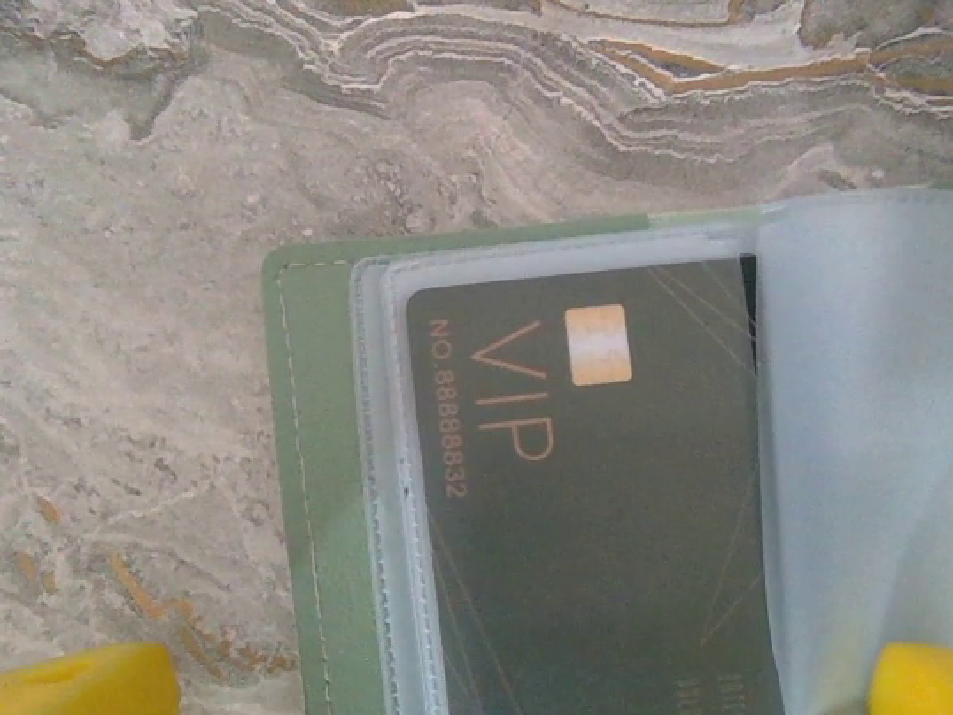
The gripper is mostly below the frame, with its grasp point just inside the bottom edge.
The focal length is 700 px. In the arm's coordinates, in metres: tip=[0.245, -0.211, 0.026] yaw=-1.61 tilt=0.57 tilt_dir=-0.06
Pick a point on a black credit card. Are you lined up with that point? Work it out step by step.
Black credit card: pixel (592, 581)
Going straight down, the gripper lands at: (521, 679)
Error right in the image ≈ 0.009 m
Error up in the image ≈ 0.013 m
Image right, in the arm's axes = (cos(yaw), sin(yaw)) = (cos(-1.61), sin(-1.61)) = (-0.039, -0.999)
Image up, in the arm's axes = (-sin(yaw), cos(yaw)) = (0.999, -0.039)
Move = error right × image right + error up × image up = 0.009 × (-0.039, -0.999) + 0.013 × (0.999, -0.039) = (0.013, -0.009) m
Target = tip + move = (0.245, -0.211) + (0.013, -0.009) = (0.258, -0.220) m
Distance to move = √(0.013² + (-0.009)²) = 0.016 m
Lined up (within 0.02 m)? 0.016 < 0.02, so yes
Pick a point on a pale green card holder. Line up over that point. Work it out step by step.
Pale green card holder: pixel (309, 528)
Going straight down, the gripper lands at: (521, 679)
Error right in the image ≈ -0.031 m
Error up in the image ≈ 0.021 m
Image right, in the arm's axes = (cos(yaw), sin(yaw)) = (cos(-1.61), sin(-1.61)) = (-0.039, -0.999)
Image up, in the arm's axes = (-sin(yaw), cos(yaw)) = (0.999, -0.039)
Move = error right × image right + error up × image up = -0.031 × (-0.039, -0.999) + 0.021 × (0.999, -0.039) = (0.022, 0.030) m
Target = tip + move = (0.245, -0.211) + (0.022, 0.030) = (0.267, -0.181) m
Distance to move = √(0.022² + 0.030²) = 0.037 m
Lined up already (within 0.02 m)? 0.037 ≥ 0.02, so no
